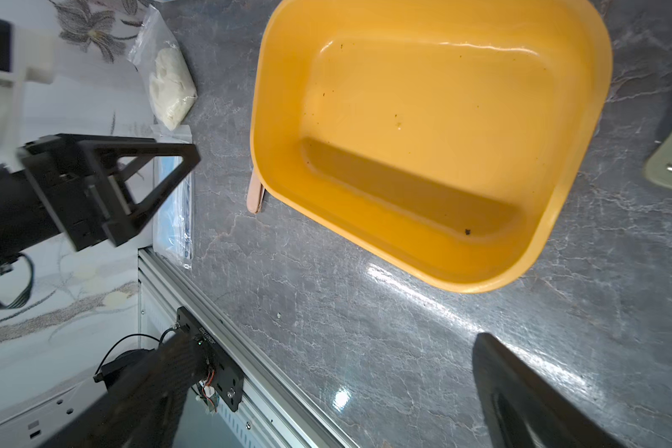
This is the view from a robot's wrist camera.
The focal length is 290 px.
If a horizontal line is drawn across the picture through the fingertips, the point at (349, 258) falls above it.
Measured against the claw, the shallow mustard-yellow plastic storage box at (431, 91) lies right.
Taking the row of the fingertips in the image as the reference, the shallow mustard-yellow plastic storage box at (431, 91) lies above it.
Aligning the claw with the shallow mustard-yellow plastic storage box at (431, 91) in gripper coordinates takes 8 cm right and 5 cm up.
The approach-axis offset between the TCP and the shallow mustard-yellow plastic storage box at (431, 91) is 18 cm.
